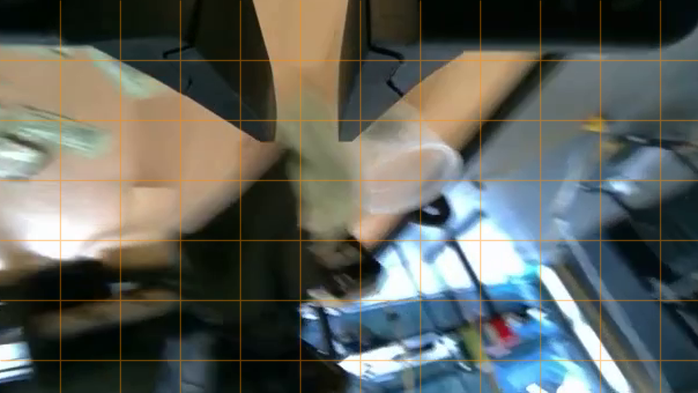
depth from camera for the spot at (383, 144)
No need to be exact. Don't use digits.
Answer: Thirty-four centimetres
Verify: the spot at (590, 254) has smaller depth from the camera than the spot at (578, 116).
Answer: No
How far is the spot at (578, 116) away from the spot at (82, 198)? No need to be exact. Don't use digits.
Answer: Two hundred forty-nine centimetres
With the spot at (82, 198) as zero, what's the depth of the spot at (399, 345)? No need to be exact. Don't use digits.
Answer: One hundred fifty-three centimetres
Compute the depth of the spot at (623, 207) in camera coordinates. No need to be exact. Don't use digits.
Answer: Two hundred ninety-six centimetres
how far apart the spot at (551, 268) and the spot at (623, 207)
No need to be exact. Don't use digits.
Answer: One hundred sixty centimetres
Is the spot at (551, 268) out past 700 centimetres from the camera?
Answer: No
